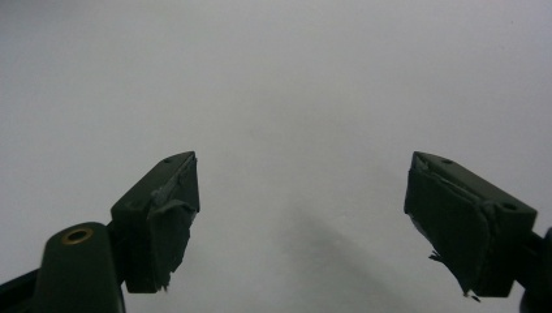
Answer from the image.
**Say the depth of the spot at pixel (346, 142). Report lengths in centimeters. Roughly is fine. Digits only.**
17

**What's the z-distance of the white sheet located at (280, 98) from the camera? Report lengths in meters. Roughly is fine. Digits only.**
0.19

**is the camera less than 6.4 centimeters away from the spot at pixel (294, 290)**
No

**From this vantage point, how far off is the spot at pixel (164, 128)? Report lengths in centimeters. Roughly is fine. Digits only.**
18

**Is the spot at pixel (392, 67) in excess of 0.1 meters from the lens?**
Yes

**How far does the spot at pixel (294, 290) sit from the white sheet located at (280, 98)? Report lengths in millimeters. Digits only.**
119

